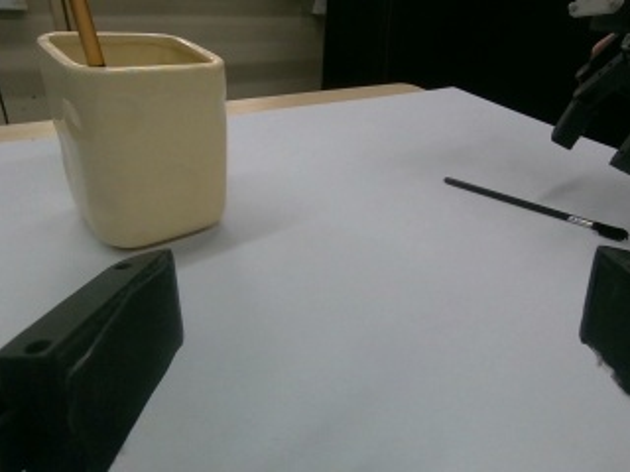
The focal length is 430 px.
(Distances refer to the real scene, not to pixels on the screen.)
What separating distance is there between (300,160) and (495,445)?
0.957ft

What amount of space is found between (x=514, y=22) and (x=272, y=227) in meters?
1.096

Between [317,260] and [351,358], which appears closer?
[351,358]

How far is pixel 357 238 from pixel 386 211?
0.171ft

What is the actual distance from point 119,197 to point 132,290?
0.182 meters

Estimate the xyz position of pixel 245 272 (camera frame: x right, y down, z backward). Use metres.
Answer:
(-0.042, 0.022, -0.265)

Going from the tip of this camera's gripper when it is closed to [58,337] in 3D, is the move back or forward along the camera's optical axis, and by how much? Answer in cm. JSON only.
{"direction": "back", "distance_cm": 5.1}

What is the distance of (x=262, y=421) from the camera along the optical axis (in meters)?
0.185

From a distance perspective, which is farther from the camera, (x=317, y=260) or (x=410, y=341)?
(x=317, y=260)

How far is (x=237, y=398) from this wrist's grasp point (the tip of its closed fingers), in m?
0.116

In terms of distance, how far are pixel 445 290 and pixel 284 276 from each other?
4.06 inches

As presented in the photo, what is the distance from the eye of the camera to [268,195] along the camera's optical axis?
1.130ft

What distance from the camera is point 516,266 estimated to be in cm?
29.9

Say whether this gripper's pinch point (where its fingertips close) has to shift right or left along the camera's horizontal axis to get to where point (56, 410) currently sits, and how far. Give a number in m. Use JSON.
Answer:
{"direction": "left", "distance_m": 0.051}

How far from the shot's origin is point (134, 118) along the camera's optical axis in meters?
0.222

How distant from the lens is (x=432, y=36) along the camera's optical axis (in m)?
1.321

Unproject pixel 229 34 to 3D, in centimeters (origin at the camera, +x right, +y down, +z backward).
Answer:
(-31.4, -74.6, -159.1)

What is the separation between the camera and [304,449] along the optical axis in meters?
0.176

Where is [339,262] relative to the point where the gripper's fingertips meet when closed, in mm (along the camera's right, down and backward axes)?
(1, 10, -170)

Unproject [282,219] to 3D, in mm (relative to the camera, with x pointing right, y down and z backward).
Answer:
(-24, -12, -319)

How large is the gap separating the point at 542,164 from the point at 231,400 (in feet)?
1.417

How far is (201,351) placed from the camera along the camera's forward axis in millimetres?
213

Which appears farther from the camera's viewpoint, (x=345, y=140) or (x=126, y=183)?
(x=345, y=140)

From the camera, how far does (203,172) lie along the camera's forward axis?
266mm

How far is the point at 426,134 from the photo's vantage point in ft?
1.645

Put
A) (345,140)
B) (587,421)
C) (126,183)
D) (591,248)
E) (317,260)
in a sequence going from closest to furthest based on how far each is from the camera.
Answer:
(587,421)
(126,183)
(317,260)
(591,248)
(345,140)

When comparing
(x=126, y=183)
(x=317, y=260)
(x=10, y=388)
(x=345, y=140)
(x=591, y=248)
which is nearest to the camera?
(x=10, y=388)
